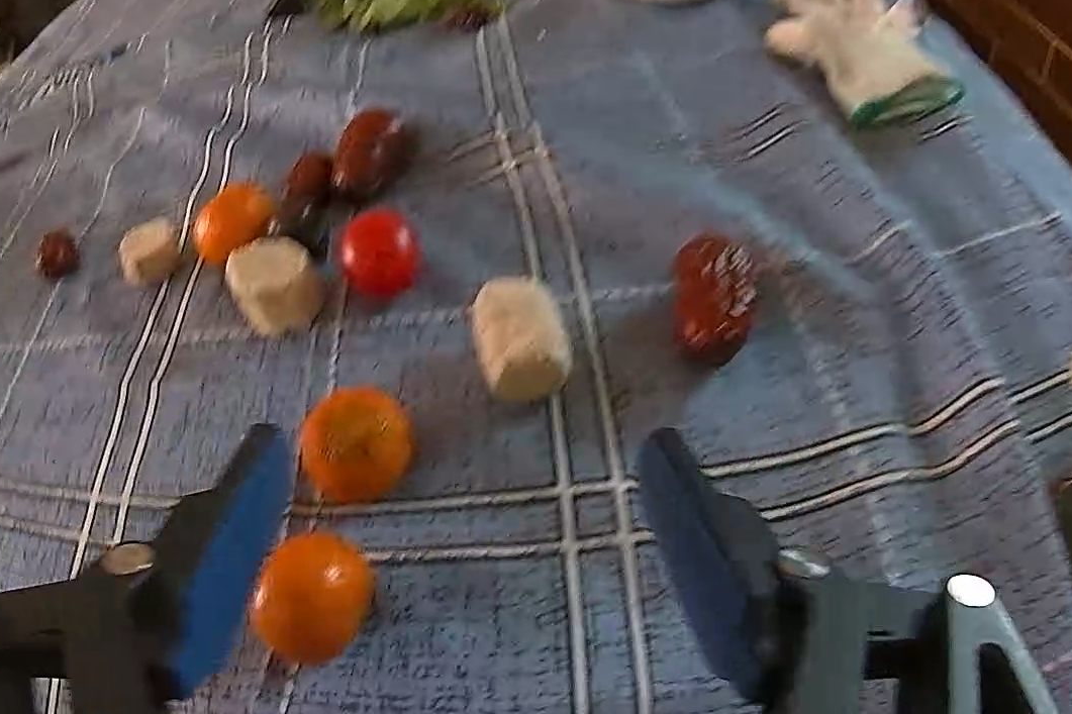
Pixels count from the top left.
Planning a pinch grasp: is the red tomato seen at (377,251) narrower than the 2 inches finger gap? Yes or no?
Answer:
Yes
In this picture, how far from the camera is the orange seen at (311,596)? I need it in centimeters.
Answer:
12.6 centimeters
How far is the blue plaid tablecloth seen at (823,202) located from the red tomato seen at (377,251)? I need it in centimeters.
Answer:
17.3 centimeters
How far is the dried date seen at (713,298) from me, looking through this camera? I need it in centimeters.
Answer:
17.8 centimeters
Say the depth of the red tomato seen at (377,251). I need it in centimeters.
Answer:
21.4 centimeters
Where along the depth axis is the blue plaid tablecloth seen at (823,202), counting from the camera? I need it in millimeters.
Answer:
214 millimeters
